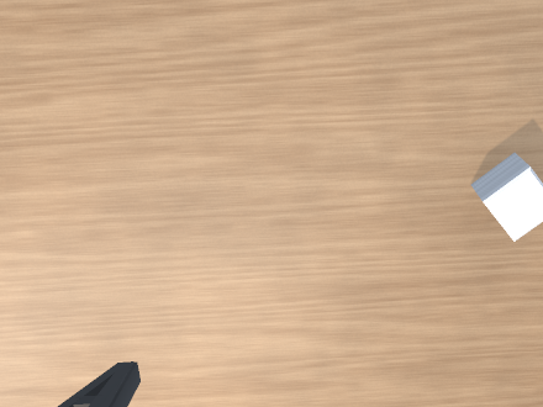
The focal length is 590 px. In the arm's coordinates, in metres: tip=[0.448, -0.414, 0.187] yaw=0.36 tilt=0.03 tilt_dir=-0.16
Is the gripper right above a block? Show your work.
Block: at (516, 196)
Spot straight below the gripper: (366, 149)
Offset right in the image: about 0.059 m
Offset up in the image: about -0.017 m
Image right, in the arm's axes = (cos(yaw), sin(yaw)) = (cos(0.36), sin(0.36)) = (0.936, 0.352)
Image up, in the arm's axes = (-sin(yaw), cos(yaw)) = (-0.352, 0.936)
Move = offset right * image right + offset up * image up = 0.059 * (0.936, 0.352) + (-0.017) * (-0.352, 0.936) = (0.061, 0.005) m
New position = tip + move = (0.448, -0.414) + (0.061, 0.005) = (0.509, -0.409) m
Distance to move = sqrt(0.061^2 + 0.005^2) = 0.061 m
Lined up (within 0.02 m)? 0.061 >= 0.02, so no
